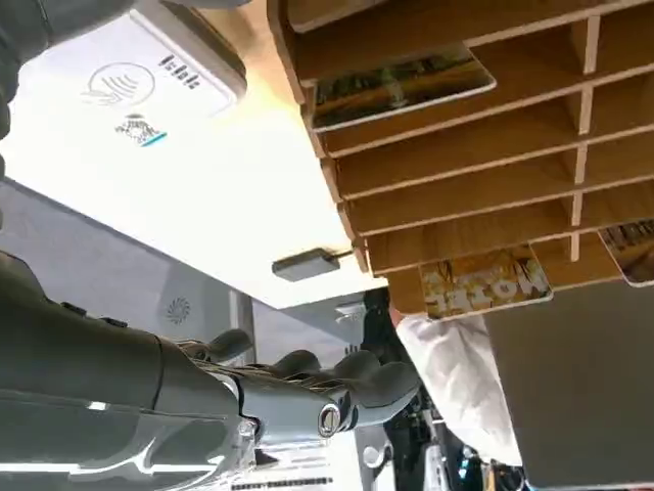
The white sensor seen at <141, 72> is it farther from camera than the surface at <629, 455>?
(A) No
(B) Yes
A
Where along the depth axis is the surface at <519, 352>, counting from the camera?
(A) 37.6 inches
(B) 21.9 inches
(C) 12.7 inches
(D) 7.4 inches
C
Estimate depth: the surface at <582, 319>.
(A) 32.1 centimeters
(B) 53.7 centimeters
A
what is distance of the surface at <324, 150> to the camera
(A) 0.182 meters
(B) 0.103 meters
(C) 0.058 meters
A
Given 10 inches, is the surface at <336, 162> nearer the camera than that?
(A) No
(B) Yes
B
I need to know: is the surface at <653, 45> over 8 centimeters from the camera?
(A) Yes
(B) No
A
